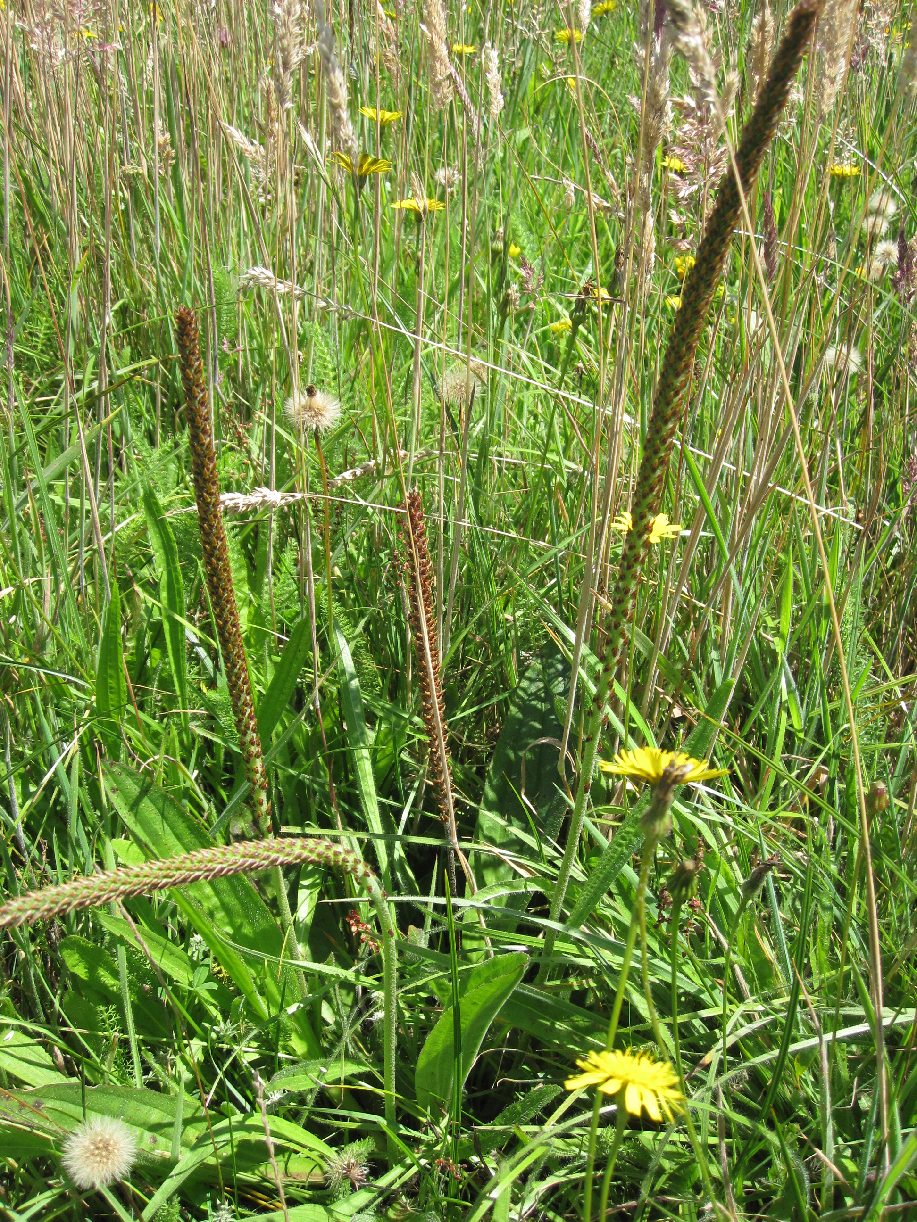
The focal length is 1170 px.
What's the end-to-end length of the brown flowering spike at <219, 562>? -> 5.8 inches
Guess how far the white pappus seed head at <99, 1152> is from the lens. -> 11.9 inches
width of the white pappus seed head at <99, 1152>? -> 0.8 inches
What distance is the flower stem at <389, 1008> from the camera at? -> 13.0 inches
